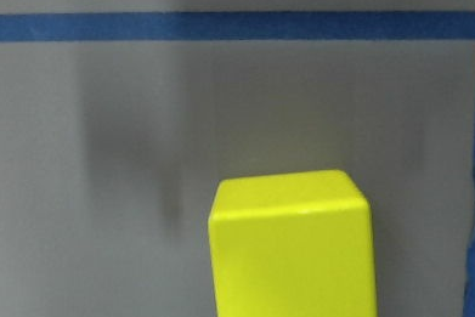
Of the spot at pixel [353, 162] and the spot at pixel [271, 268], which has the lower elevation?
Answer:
The spot at pixel [353, 162] is lower.
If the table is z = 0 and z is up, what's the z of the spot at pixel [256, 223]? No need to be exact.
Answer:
Its height is 2in.
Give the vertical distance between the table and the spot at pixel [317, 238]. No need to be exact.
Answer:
It's 2in up.
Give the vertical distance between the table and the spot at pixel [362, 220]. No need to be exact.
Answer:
Its height is 2in.
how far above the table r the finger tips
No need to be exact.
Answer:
The drop is 3in.
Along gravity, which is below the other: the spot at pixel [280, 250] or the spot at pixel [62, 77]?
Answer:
The spot at pixel [62, 77] is lower.
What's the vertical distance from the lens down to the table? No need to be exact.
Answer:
The camera is at 8in.
